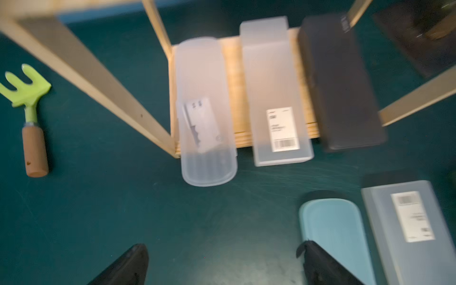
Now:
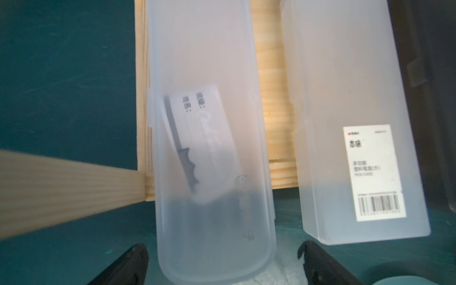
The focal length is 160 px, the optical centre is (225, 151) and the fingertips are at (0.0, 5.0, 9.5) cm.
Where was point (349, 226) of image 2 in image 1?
[269, 154]
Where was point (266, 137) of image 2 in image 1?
[234, 119]
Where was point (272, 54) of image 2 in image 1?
[239, 79]
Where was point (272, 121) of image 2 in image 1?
[239, 112]
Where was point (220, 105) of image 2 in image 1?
[209, 105]
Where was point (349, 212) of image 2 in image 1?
[269, 148]
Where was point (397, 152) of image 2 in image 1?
[295, 119]
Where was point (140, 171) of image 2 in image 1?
[172, 138]
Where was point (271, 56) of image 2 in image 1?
[239, 80]
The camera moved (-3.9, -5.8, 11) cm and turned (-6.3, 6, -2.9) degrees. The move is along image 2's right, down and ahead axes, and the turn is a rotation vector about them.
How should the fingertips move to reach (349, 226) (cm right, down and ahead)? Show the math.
In image 1: (269, 154)
Lens distortion: small
Corrected for the turn = (269, 154) rotated by (6.3, -6, 2.9) degrees = (252, 138)
Parallax in x = 252 - 349 = -97 px
Pixels from centre = 252 - 225 = 27 px
Depth = (focal length * move right - pixels from centre * move ahead) / parallax = (160 * (-3.9) - 27 * 11) / (-97) = (-624 - 297) / (-97) = -921 / (-97) = 9.5 cm
Right of the camera ≈ 7.4 cm
Down from the camera ≈ 4.2 cm
Offset = (right, down, depth) - fingertips = (7.4, 4.2, 9.5) - (0.0, 5.0, 9.5) = (7.4, -0.8, 0.0) cm
Between the fingers? no
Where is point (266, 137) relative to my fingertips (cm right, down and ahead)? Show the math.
In image 1: (234, 119)
Lens distortion: small
Corrected for the turn = (234, 119) rotated by (6.3, -6, 2.9) degrees = (219, 100)
Parallax in x = 219 - 266 = -47 px
Pixels from centre = 219 - 225 = -6 px
Depth = (focal length * move right - pixels from centre * move ahead) / parallax = (160 * (-3.9) - (-6) * 11) / (-47) = (-624 - (-66)) / (-47) = -558 / (-47) = 11.9 cm
Right of the camera = (x - centre x) * depth / focal length = (266 - 225) * 11.9 / 160 = 3.0 cm
Down from the camera = (y - centre y) * depth / focal length = (137 - 151) * 11.9 / 160 = -1.0 cm
Offset = (right, down, depth) - fingertips = (3.0, -1.0, 11.9) - (0.0, 5.0, 9.5) = (3.0, -6.0, 2.4) cm
Between the fingers? no
